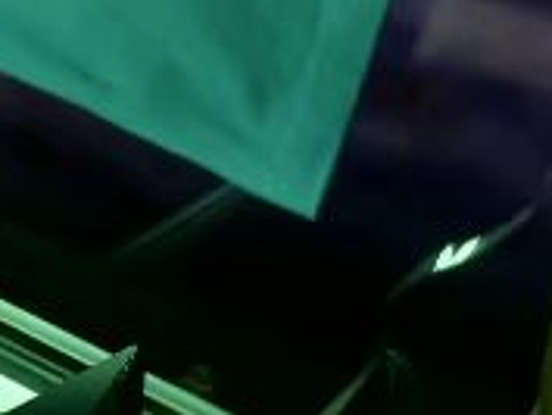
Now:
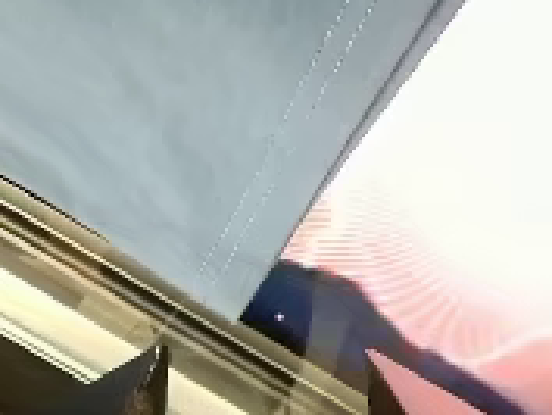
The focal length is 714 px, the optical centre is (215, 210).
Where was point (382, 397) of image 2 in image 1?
on the gripper
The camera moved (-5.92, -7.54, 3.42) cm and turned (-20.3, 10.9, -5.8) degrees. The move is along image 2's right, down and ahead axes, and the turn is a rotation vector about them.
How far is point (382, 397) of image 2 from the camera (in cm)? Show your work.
Match in image 1: it moves with the camera, so can't triangulate
Estimated depth ≈ 17.4 cm
